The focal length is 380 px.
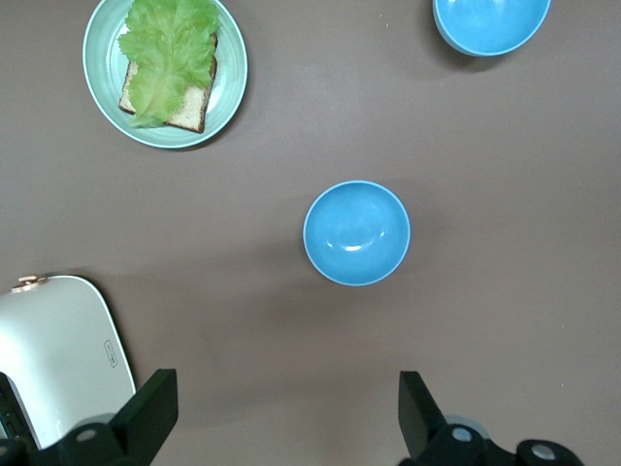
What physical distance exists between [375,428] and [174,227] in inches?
16.88

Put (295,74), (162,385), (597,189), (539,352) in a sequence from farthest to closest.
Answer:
1. (539,352)
2. (597,189)
3. (295,74)
4. (162,385)

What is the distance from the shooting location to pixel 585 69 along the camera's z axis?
1.584 ft

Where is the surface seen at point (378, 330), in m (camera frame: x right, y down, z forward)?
(0.096, 0.137, 0.550)

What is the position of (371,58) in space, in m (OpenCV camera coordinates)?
(0.073, -0.228, 0.477)

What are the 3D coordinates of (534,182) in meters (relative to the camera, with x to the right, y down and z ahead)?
(0.302, -0.075, 0.511)

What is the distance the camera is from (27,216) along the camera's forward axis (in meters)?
0.51

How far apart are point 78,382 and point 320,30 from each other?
1.689 feet

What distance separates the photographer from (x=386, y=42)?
1.554ft

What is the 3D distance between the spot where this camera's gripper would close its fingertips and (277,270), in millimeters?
368

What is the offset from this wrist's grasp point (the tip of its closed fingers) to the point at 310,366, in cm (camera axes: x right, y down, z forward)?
(0.5, 13.0, 39.5)

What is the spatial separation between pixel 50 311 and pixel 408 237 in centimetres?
43.4

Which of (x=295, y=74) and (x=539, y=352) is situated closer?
(x=295, y=74)

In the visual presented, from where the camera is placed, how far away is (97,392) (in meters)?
0.46

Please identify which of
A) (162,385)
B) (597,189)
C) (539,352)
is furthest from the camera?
(539,352)

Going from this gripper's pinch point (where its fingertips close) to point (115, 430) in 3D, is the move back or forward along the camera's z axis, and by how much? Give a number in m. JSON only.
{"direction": "back", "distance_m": 0.053}

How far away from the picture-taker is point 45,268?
1.717 ft

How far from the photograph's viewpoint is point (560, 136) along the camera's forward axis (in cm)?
49.9

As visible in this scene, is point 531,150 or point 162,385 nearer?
point 162,385

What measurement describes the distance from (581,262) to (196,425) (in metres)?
0.62

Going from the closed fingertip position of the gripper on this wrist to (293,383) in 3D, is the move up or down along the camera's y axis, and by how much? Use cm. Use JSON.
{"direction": "down", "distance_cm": 15.9}

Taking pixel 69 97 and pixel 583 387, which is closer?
pixel 69 97

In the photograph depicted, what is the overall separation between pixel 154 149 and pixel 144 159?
20 mm

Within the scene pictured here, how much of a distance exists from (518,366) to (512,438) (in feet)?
0.41

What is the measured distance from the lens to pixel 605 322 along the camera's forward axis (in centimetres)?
55.4

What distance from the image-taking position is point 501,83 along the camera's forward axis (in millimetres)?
485

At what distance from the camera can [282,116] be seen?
1.606 ft
